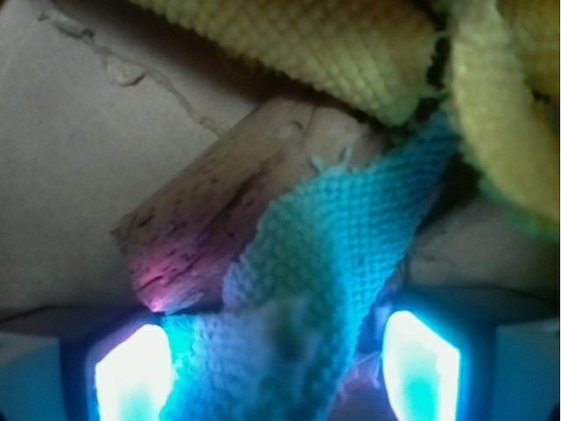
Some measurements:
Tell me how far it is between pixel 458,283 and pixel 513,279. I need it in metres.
The distance from pixel 458,283 to pixel 513,279 is 0.016 m.
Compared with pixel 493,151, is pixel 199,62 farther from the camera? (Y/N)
Y
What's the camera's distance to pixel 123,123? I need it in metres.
The camera is separated from pixel 123,123 by 0.055 m.
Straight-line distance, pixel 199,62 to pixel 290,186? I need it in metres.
Pixel 199,62 and pixel 290,186 are 0.031 m apart.
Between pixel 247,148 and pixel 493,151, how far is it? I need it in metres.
The segment joining pixel 493,151 and pixel 247,148 has a length of 0.036 m.
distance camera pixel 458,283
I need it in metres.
The depth of pixel 458,283 is 0.065 m.
